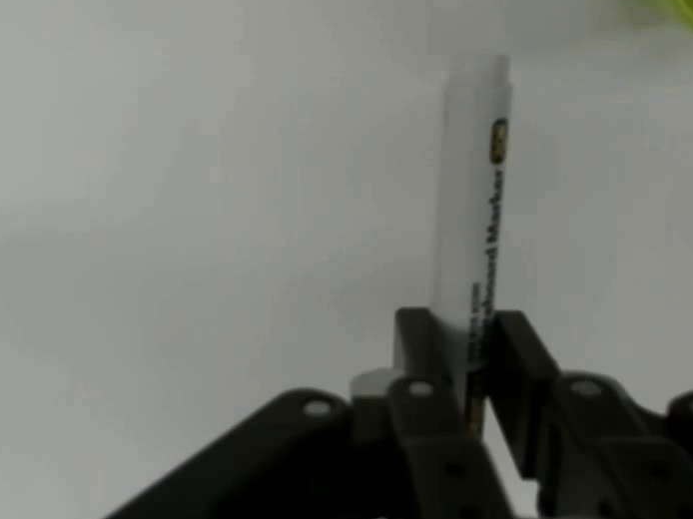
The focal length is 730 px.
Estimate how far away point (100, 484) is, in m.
0.45
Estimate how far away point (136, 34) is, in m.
0.32
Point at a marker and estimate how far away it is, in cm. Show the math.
Pixel: (477, 84)
Edges: (436, 241), (498, 245)
Apparent size = √((498 − 436)² + (245 − 241)²) = 62 px
Real size ≈ 1.3 cm
Depth = focal length × real size / apparent size = 730 × 1.3 / 62 = 15.3 cm
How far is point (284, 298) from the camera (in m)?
0.37
